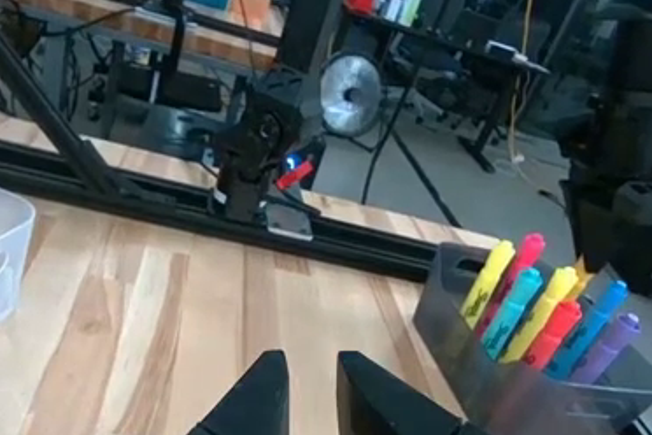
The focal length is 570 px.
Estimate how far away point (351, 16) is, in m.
3.739
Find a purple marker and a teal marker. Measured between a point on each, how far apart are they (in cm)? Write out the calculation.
Purple marker: pixel (621, 330), depth ≈ 42.6 cm
Teal marker: pixel (528, 281), depth ≈ 44.5 cm
Difference across the image ≈ 7.2 cm
Depth difference = 44.5 - 42.6 = 1.9 cm
Straight-line distance = √(difference across the image² + depth difference²) = √(7.2² + 1.9²) = 7.4 cm
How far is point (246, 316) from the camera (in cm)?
50.5
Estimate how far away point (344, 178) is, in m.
3.329
